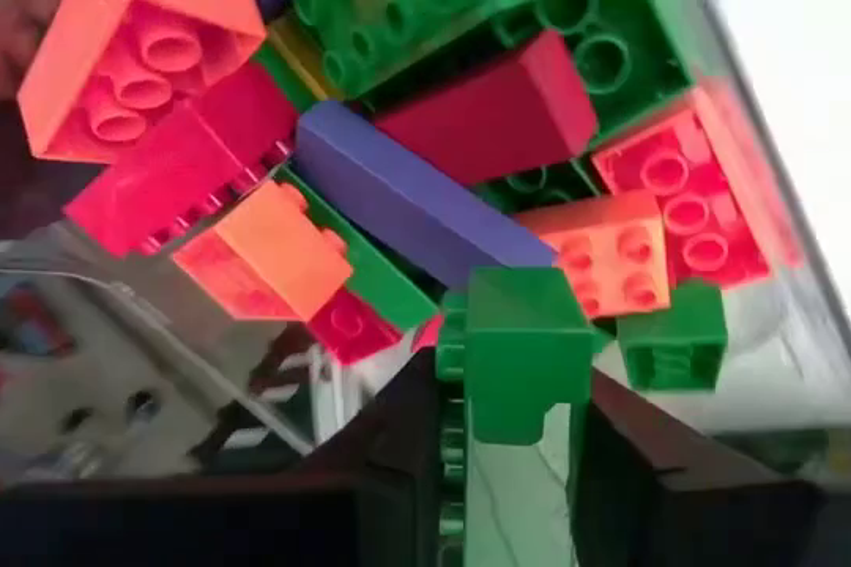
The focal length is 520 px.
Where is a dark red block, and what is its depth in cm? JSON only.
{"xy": [490, 107], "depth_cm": 11.2}
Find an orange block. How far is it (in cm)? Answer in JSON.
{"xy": [270, 249], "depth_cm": 12.8}
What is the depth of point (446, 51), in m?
0.118
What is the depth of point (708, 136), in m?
0.142
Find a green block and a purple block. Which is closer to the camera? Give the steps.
Green block: pixel (517, 366), depth ~ 8.2 cm
Purple block: pixel (412, 207), depth ~ 13.0 cm
Compare the depths: 8.2 < 13.0
Answer: green block
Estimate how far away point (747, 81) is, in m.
0.155
